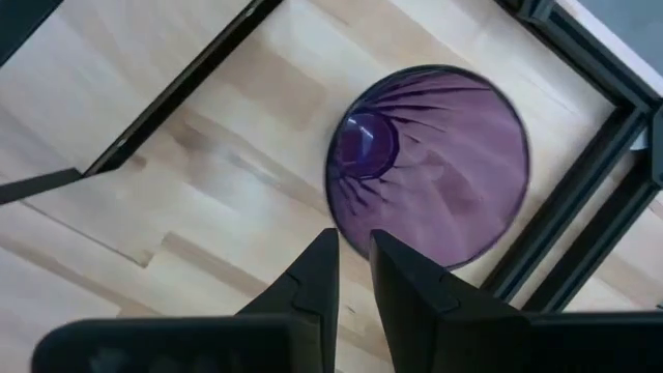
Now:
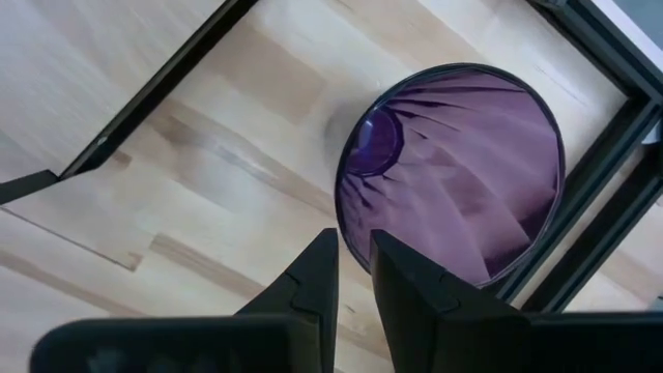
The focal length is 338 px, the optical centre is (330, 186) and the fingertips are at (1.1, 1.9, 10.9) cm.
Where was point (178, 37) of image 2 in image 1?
[193, 51]
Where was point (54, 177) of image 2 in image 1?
[78, 175]
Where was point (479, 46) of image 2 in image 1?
[469, 58]
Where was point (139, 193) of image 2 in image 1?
[153, 193]
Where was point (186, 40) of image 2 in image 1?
[200, 53]
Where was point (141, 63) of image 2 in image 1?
[158, 70]
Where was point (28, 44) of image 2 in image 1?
[61, 54]
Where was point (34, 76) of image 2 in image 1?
[65, 83]
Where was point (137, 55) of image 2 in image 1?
[155, 65]
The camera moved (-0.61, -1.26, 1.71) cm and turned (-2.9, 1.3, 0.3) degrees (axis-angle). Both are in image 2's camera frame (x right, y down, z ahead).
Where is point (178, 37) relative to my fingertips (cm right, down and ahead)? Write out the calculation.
Match in image 1: (193, 51)
Lens distortion: small
With the camera's turn undone = (193, 51) rotated by (2.9, -1.3, -0.3) degrees = (180, 30)
Parallax in y = 30 - 37 = -7 px, too small to triangulate
Estimated depth ≈ 20.3 cm
Right of the camera ≈ -9.2 cm
Down from the camera ≈ -9.1 cm
From the fingertips = (right, down, depth) - fingertips = (-9.2, -9.1, 20.3) - (1.1, 1.9, 10.9) = (-10.3, -11.0, 9.4) cm
Would closing now pinch that exact spot? no
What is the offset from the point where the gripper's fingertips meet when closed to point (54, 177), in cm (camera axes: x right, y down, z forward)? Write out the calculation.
Match in image 1: (78, 175)
Lens distortion: small
With the camera's turn undone = (78, 175) rotated by (2.9, -1.3, -0.3) degrees = (65, 159)
Parallax in y = 159 - 177 = -18 px
Pixels from centre = 159 - 186 = -27 px
Depth = (focal length * move down - pixels from centre * move ahead) / parallax = (338 * (-1.26) - (-27) * 1.71) / (-18) = (-425.88 - (-46.17)) / (-18) = -379.71 / (-18) = 21.1 cm
Right of the camera ≈ -17.5 cm
Down from the camera ≈ -0.6 cm
From the fingertips = (right, down, depth) - fingertips = (-17.5, -0.6, 21.1) - (1.1, 1.9, 10.9) = (-18.6, -2.5, 10.2) cm
Would closing now pinch that exact spot? no
